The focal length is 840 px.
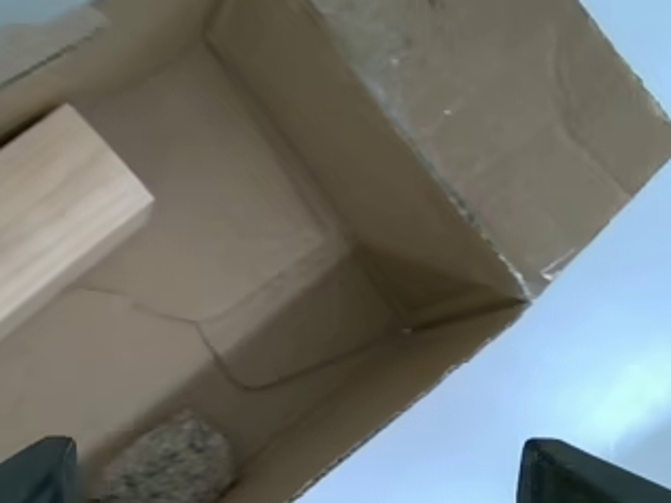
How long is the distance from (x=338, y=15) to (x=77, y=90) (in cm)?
12.7

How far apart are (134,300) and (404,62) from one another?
16.7 centimetres

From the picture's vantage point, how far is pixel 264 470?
38.1cm

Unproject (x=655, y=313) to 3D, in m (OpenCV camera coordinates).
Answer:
(0.187, 0.038, 0.523)

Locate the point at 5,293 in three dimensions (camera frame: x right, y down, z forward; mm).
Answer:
(-141, 17, 343)

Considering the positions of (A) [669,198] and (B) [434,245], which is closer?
(B) [434,245]

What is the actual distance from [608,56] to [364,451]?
220 mm

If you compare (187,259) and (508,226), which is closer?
(508,226)

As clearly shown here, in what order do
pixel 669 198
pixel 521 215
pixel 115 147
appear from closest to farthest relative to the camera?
pixel 521 215, pixel 115 147, pixel 669 198

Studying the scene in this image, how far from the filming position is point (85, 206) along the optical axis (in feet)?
1.201

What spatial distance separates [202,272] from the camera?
0.419 meters

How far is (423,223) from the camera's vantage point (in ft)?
1.285

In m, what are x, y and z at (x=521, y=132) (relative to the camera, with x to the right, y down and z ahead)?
(0.071, -0.046, 0.345)

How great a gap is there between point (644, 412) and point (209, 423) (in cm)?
26.4

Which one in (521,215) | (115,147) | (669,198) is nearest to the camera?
(521,215)

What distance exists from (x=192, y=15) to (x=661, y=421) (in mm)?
349

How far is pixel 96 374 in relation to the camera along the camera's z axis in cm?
38.7

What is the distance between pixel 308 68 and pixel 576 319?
0.224 metres

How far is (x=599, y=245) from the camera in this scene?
519mm

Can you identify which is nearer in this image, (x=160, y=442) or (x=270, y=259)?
(x=160, y=442)

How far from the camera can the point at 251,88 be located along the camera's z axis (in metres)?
0.445

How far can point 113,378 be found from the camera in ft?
1.279

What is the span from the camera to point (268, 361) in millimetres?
422
